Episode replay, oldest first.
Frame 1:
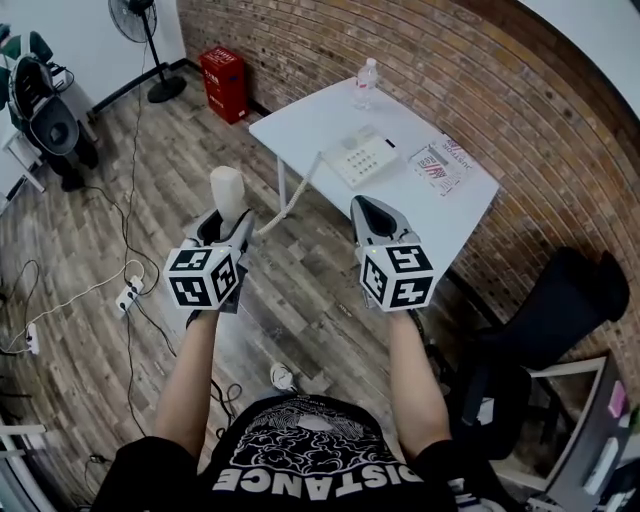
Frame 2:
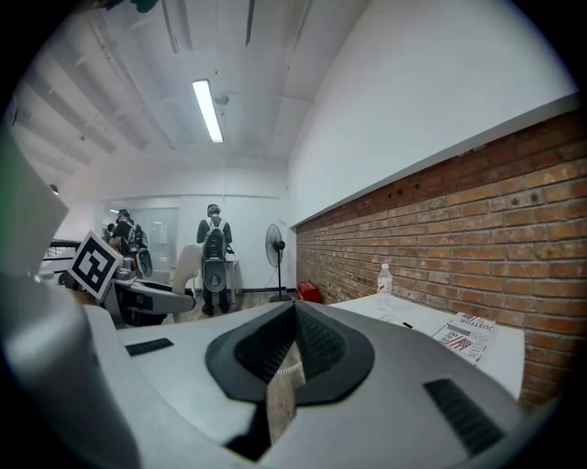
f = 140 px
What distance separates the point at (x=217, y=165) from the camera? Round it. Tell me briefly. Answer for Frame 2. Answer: Approximately 9 ft.
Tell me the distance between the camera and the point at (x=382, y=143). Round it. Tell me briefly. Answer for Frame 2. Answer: That's 2 ft.
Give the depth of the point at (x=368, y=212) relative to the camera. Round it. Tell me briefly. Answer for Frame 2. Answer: 3 ft or so.
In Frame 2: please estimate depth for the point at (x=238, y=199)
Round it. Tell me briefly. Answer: Somewhere near 10 ft.
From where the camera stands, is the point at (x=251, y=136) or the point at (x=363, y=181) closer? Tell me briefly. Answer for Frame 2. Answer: The point at (x=363, y=181) is in front.
